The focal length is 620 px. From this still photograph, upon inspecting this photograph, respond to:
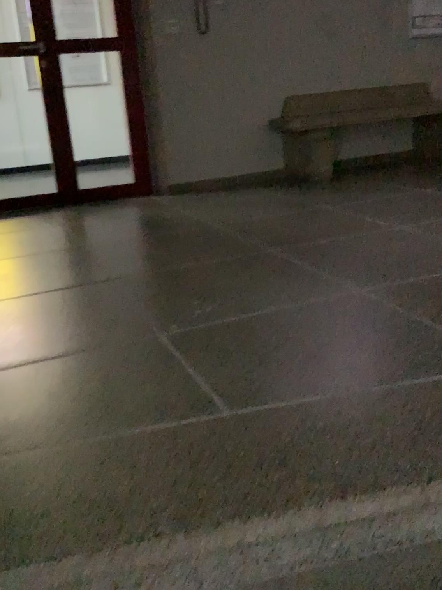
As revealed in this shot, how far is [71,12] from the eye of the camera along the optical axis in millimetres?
4352

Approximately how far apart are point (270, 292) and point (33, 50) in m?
2.84

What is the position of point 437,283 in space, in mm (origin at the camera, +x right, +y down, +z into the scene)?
(737, -38, 2131)

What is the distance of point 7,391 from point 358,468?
0.92 meters

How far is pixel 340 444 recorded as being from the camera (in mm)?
1282

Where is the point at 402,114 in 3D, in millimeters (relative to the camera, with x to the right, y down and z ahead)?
(1321, -1317, 4486)

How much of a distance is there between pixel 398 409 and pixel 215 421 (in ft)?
1.34

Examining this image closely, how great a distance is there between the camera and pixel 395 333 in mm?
1787

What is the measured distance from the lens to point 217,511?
1105mm

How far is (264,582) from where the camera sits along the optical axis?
1.17 meters

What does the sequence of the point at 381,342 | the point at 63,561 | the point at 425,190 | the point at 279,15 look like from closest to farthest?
the point at 63,561, the point at 381,342, the point at 425,190, the point at 279,15

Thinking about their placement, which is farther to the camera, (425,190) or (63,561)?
(425,190)

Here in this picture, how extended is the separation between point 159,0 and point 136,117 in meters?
0.81

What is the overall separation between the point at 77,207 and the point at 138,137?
28.3 inches

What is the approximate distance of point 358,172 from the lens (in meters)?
4.69

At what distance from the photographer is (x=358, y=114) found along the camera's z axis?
444cm

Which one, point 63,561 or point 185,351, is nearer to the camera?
point 63,561

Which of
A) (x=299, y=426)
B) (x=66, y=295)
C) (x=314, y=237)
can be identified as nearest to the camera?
(x=299, y=426)

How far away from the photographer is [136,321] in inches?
79.9

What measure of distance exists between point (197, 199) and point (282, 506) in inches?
128

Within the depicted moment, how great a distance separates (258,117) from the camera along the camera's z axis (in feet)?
15.4

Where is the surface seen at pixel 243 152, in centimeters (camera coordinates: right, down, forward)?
(18, -109, 471)

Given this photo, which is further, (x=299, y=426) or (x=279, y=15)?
(x=279, y=15)
